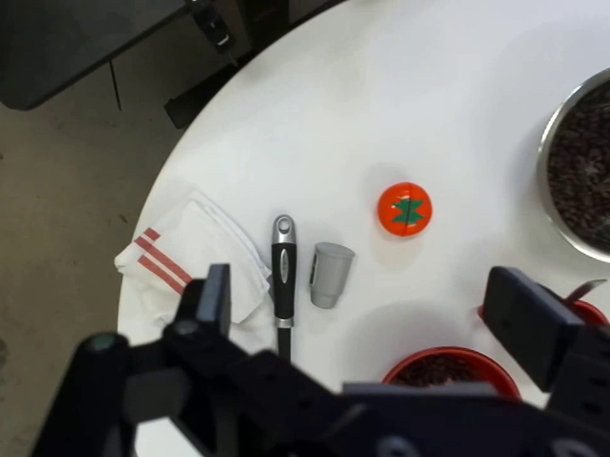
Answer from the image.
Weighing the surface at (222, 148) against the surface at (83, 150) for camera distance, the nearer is the surface at (222, 148).
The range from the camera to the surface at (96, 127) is 1.325 meters.
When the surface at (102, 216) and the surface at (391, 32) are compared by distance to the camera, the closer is the surface at (391, 32).
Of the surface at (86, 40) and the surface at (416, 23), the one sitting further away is the surface at (416, 23).
